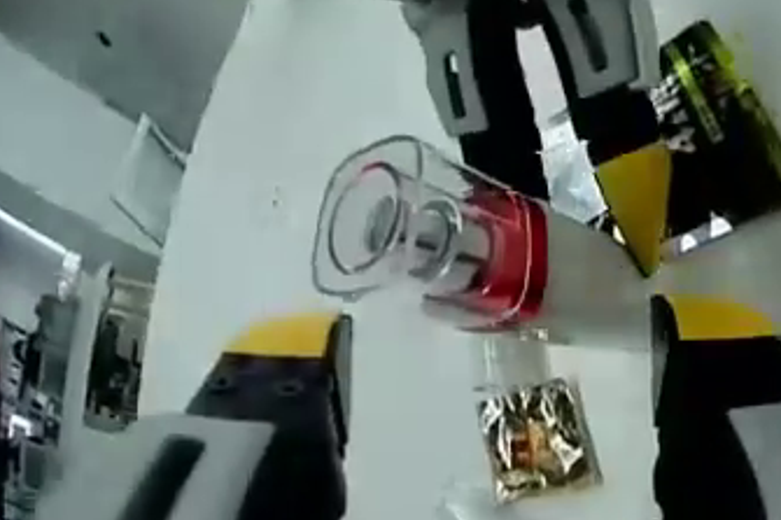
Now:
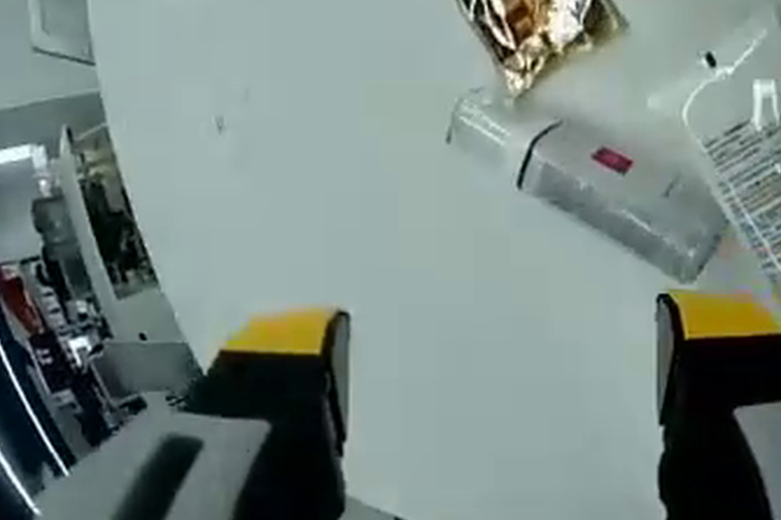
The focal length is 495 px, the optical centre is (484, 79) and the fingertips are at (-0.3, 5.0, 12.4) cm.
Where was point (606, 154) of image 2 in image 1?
out of view
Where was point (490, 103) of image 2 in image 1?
[476, 500]
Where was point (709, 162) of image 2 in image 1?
out of view
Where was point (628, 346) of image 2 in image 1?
out of view
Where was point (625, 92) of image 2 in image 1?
out of view
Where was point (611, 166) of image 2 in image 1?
out of view
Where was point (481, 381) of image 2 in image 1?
out of view
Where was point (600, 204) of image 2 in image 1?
out of view
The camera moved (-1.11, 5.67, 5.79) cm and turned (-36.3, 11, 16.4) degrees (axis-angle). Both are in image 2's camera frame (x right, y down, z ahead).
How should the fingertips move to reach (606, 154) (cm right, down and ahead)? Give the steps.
Match in image 1: out of view, so can't triangulate
Depth by eye: about 19.3 cm
Right of the camera: about 4.9 cm
Down from the camera: about 3.0 cm
From the fingertips = (right, down, depth) - fingertips = (4.9, 3.0, 19.3) - (-0.3, 5.0, 12.4) = (5.2, -2.0, 6.9) cm
If I closed now, would that point be between the fingertips? no
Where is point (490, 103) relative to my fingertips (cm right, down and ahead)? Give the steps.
Match in image 1: (476, 500)
Lens distortion: too large to triangulate
Depth by eye: about 22.1 cm
Right of the camera = (x - centre x) * depth / focal length = (490 - 484) * 22.1 / 495 = 0.3 cm
Down from the camera = (y - centre y) * depth / focal length = (103 - 79) * 22.1 / 495 = 1.1 cm
From the fingertips = (right, down, depth) - fingertips = (0.3, 1.1, 22.1) - (-0.3, 5.0, 12.4) = (0.6, -3.9, 9.7) cm
If I closed now, would that point be between the fingertips? no
